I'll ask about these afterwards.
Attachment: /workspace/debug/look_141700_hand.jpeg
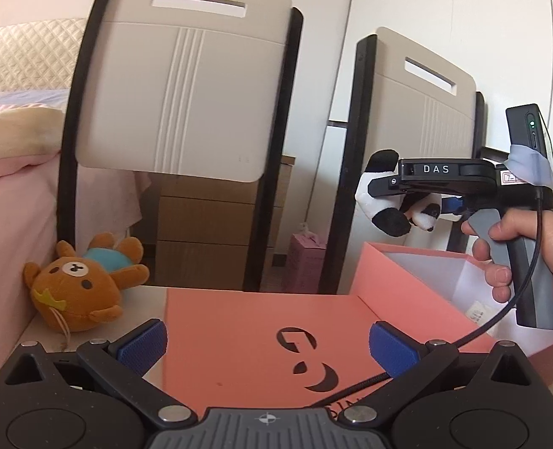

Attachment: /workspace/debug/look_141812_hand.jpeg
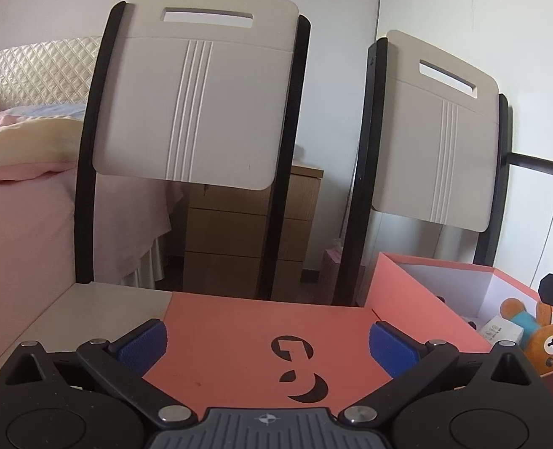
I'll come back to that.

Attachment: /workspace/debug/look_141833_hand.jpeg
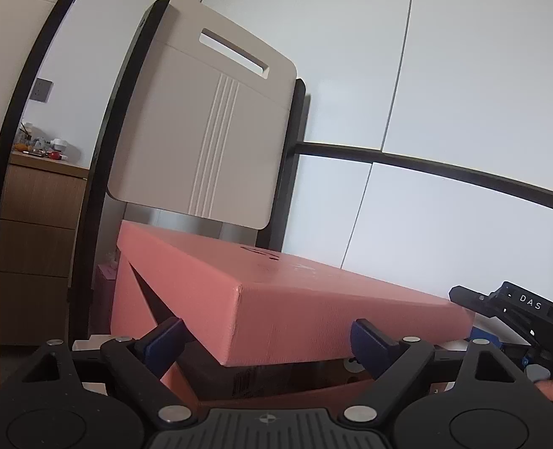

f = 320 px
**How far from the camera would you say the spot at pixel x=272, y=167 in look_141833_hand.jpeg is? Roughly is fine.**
22 inches.

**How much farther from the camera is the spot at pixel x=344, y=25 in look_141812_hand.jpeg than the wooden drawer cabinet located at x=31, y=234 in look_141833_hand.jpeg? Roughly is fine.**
23 inches.

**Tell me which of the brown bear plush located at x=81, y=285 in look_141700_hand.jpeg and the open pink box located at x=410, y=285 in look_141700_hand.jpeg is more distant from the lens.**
The open pink box.

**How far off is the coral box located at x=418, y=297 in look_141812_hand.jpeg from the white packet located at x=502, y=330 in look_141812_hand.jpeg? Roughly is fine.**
5 inches.

